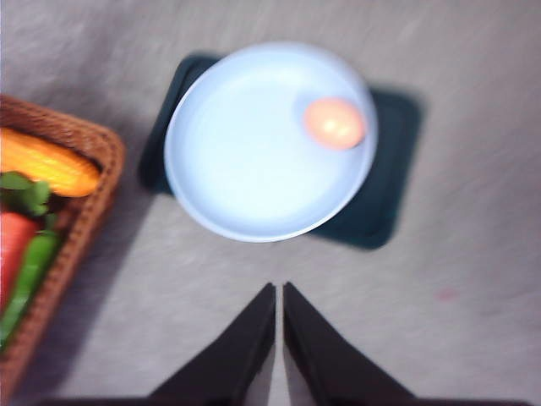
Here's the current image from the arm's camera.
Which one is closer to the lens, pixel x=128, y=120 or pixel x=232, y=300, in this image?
pixel x=232, y=300

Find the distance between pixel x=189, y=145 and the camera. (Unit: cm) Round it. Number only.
39

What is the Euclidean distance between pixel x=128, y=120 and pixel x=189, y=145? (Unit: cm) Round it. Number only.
9

